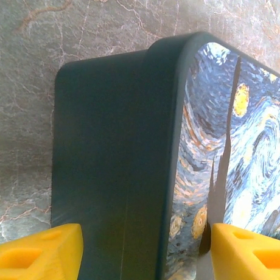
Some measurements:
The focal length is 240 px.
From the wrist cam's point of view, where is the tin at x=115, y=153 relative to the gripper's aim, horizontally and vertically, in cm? 1.0 centimetres left; 3.4 centimetres up
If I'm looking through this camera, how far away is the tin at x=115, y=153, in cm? 8.3 centimetres
